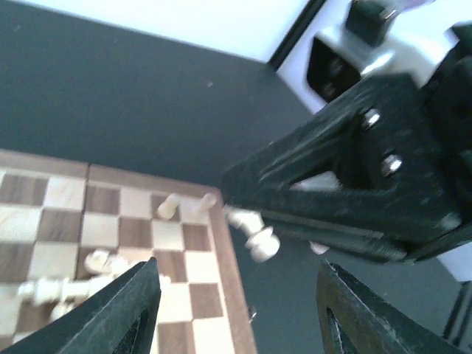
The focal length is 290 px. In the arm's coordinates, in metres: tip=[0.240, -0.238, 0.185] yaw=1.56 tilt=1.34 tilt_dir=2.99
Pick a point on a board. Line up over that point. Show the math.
Board: at (66, 209)
Going straight down, the gripper lands: below the image
Error right in the image ≈ -0.080 m
Error up in the image ≈ 0.108 m
Image right, in the arm's axes = (cos(yaw), sin(yaw)) = (cos(1.56), sin(1.56)) = (0.011, 1.000)
Image up, in the arm's axes = (-sin(yaw), cos(yaw)) = (-1.000, 0.011)
Move = error right · image right + error up · image up = -0.080 · (0.011, 1.000) + 0.108 · (-1.000, 0.011) = (-0.109, -0.079) m
Target = tip + move = (0.240, -0.238) + (-0.109, -0.079) = (0.131, -0.317) m
Distance to move = √((-0.109)² + (-0.079)²) = 0.135 m
Already lined up (within 0.02 m)? 0.135 ≥ 0.02, so no
